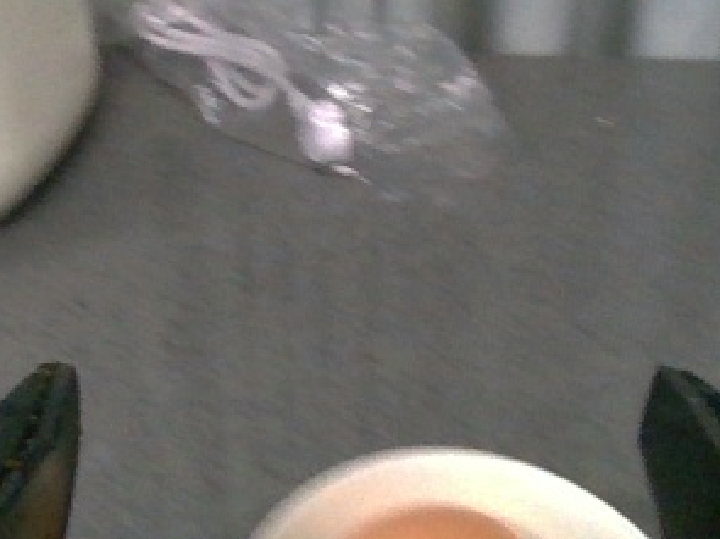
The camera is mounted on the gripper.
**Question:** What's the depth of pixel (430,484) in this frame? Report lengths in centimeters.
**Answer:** 28.9

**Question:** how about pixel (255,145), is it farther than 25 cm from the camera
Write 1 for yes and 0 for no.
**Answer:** 1

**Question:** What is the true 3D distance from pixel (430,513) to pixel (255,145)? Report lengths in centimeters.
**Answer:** 29.1

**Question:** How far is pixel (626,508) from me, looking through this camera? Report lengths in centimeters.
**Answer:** 34.0

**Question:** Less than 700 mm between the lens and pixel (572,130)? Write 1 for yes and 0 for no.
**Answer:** 1

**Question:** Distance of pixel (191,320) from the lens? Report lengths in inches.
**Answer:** 16.2

